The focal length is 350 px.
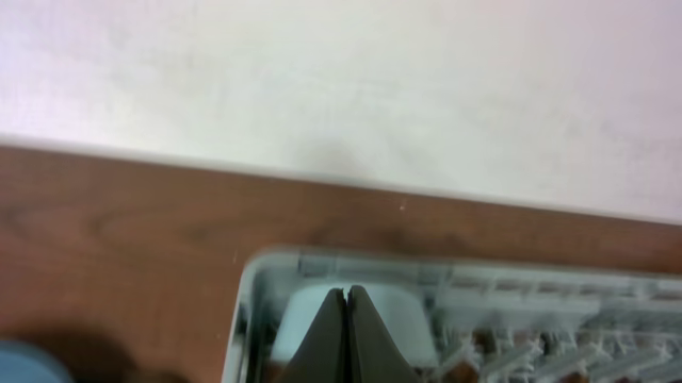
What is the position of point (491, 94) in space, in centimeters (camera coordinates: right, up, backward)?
(16.4, 10.2, -36.6)

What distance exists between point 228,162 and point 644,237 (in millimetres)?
580

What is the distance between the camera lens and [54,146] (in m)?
0.442

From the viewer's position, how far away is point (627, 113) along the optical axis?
376 millimetres

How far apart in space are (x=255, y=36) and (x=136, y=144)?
0.221 meters

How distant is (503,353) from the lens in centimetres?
31.9

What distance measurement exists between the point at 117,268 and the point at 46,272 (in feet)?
0.207

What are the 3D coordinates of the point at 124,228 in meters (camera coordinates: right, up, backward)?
(-0.234, -0.042, -0.376)

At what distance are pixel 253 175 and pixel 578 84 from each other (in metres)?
0.385

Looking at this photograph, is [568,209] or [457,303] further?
[568,209]

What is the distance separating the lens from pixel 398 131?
1.325 feet

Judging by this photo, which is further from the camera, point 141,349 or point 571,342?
point 571,342

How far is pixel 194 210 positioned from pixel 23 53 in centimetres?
23.1

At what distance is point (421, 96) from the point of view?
1.217 ft

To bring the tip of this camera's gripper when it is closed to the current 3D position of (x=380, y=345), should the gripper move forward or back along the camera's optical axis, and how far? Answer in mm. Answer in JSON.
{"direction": "back", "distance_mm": 32}

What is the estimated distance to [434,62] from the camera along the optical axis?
34.3 cm

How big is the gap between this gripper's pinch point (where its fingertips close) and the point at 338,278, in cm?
17.8

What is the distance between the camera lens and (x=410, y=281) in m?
0.280

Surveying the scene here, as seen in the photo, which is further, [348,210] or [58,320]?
[348,210]

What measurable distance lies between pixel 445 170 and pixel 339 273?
0.241m

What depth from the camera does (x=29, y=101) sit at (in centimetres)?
39.4

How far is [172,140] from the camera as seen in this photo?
42.9cm

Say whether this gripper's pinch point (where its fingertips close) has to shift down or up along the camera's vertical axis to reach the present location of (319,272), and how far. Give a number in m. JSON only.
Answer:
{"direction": "down", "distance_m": 0.030}

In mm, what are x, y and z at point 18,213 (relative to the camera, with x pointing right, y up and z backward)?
(-346, -25, -371)

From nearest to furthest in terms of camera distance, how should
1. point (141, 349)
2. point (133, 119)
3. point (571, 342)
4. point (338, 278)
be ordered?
point (338, 278)
point (141, 349)
point (571, 342)
point (133, 119)

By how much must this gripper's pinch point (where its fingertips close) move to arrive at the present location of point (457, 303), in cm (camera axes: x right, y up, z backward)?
(10.6, -6.6, -21.0)

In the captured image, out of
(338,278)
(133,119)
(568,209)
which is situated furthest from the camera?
(568,209)
